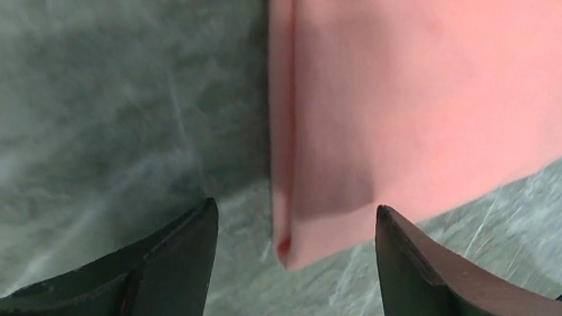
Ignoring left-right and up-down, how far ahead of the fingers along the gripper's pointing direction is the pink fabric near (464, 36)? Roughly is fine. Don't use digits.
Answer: Five centimetres
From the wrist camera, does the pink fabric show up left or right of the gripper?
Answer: Right
